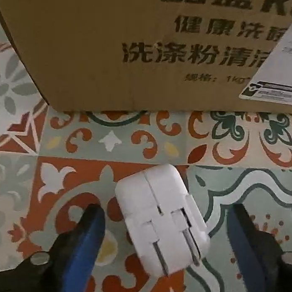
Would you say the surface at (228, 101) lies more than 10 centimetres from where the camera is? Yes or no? Yes.
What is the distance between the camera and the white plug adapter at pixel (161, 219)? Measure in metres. Around 0.098 metres.
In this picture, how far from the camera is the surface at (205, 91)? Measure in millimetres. Around 141 millimetres.
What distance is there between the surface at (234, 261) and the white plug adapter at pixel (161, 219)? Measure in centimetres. Around 6.7 centimetres.
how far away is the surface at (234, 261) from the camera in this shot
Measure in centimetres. Around 13.2 centimetres.
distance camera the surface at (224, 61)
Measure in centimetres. Around 11.5 centimetres.
